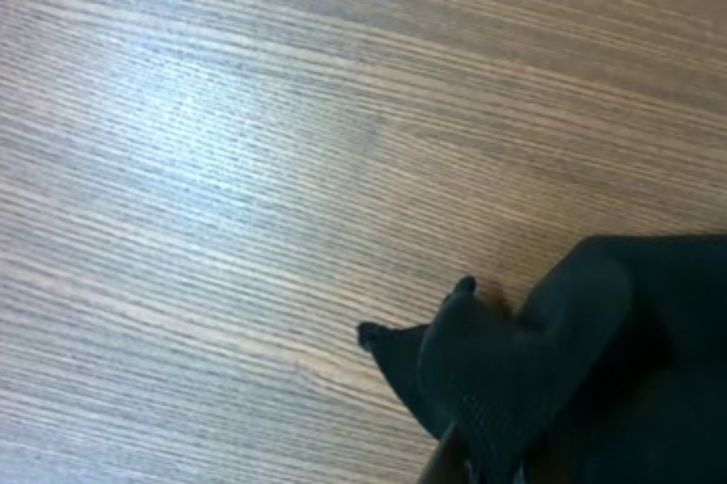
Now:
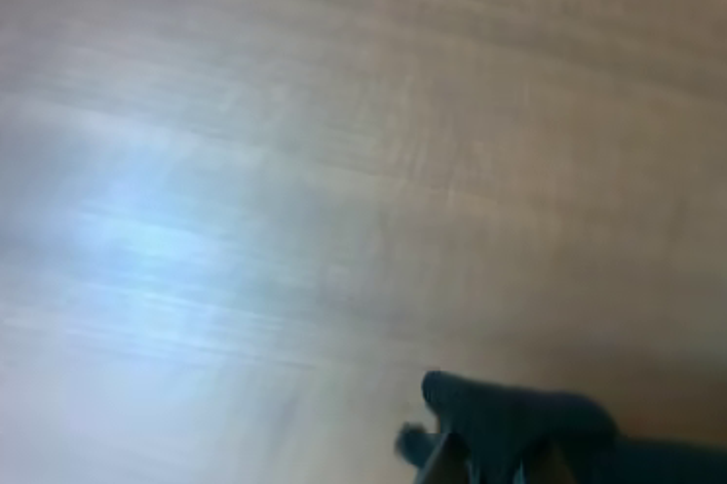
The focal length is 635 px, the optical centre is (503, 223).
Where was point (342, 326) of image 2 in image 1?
[434, 40]
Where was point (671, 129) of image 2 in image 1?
out of view
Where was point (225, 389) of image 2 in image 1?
[305, 100]
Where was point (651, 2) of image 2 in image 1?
out of view
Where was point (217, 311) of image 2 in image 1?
[295, 15]
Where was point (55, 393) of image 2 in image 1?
[122, 94]
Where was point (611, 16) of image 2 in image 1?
out of view
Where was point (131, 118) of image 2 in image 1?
out of view
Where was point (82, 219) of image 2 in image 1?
out of view
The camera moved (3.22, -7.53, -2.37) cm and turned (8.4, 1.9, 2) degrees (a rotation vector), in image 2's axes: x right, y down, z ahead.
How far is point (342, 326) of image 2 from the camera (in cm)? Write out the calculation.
Same point in image 1: (434, 40)
Lens distortion: small
With the camera's turn undone = (434, 40) rotated by (-8.4, -1.9, -2) degrees = (410, 140)
Disparity in y = 140 - 326 = -186 px
Pixels from centre = 140 - 223 = -83 px
Depth = (focal length * move down - pixels from centre * move ahead) / disparity = (635 * (-7.53) - (-83) * (-2.37)) / (-186) = (-4781.55 - 196.71) / (-186) = -4978.26 / (-186) = 26.8 cm
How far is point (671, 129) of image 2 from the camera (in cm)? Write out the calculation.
Same point in image 1: out of view, so can't triangulate
Depth by eye: about 30.0 cm
